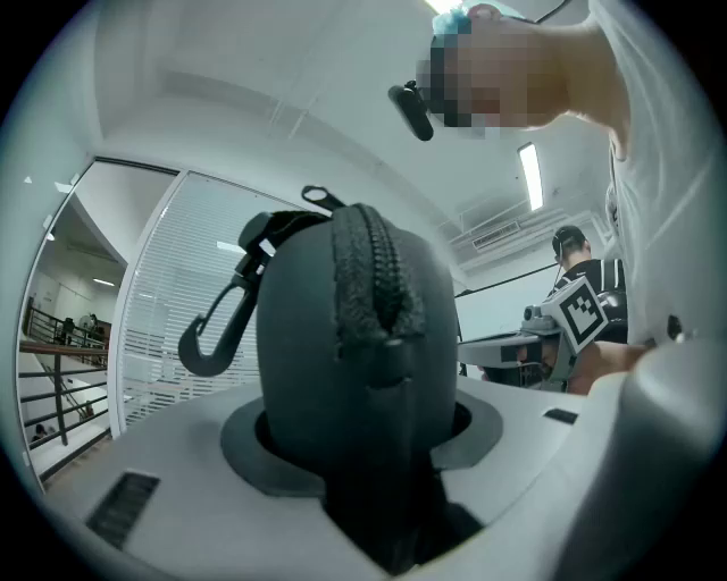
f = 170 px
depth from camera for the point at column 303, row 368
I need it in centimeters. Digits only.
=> 5
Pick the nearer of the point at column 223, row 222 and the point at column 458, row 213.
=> point at column 223, row 222
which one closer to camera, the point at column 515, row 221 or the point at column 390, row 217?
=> point at column 390, row 217
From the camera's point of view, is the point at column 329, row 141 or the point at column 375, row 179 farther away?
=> point at column 375, row 179
